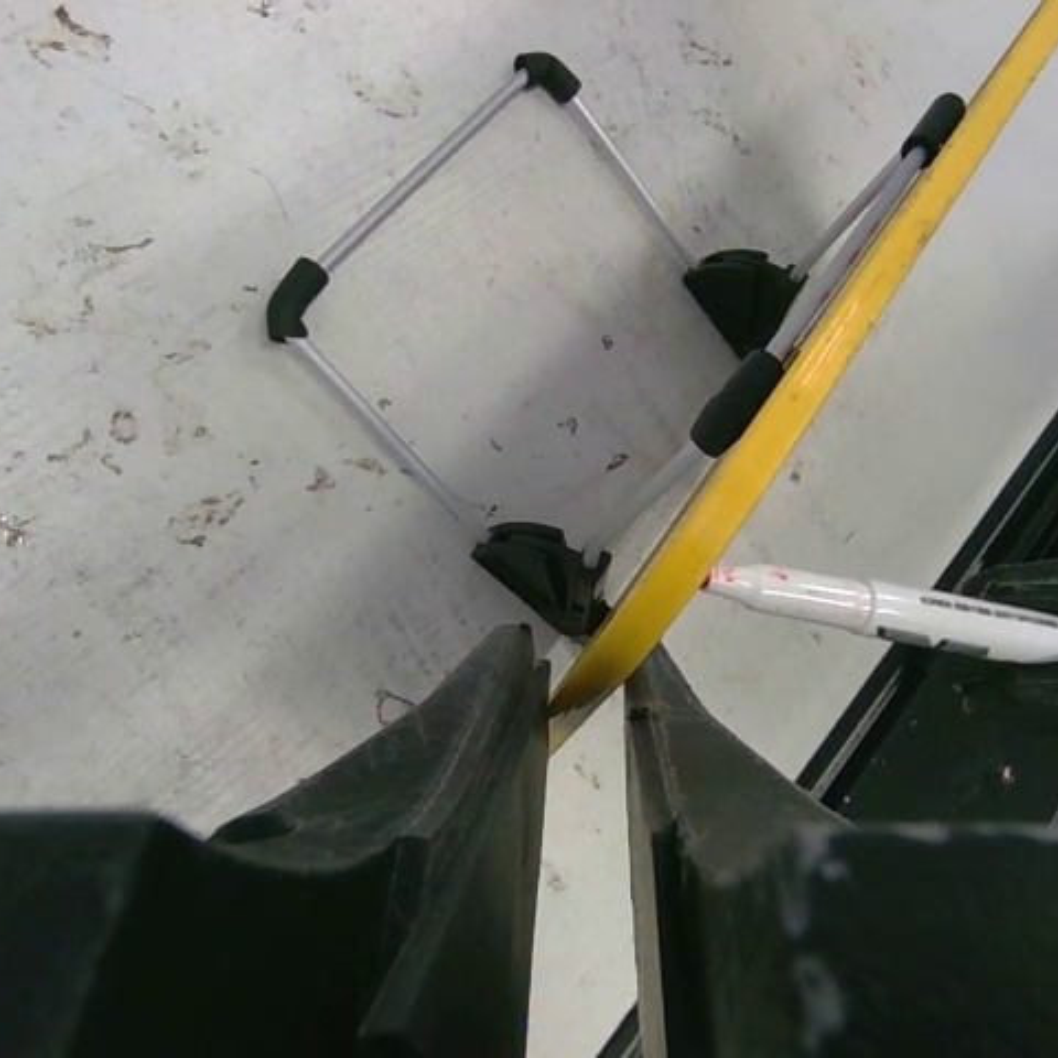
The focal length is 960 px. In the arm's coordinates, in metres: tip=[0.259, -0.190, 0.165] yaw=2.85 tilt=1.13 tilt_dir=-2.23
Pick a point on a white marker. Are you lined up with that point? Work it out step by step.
White marker: pixel (907, 616)
Where the gripper would land if lowered straight down: (265, 650)
Offset right in the image ≈ 0.049 m
Offset up in the image ≈ 0.006 m
Image right, in the arm's axes = (cos(yaw), sin(yaw)) = (cos(2.85), sin(2.85)) = (-0.958, 0.287)
Image up, in the arm's axes = (-sin(yaw), cos(yaw)) = (-0.287, -0.958)
Move = offset right × image right + offset up × image up = 0.049 × (-0.958, 0.287) + 0.006 × (-0.287, -0.958) = (-0.049, 0.008) m
New position = tip + move = (0.259, -0.190) + (-0.049, 0.008) = (0.210, -0.182) m
Distance to move = √((-0.049)² + 0.008²) = 0.050 m
Lined up (within 0.02 m)? 0.050 ≥ 0.02, so no
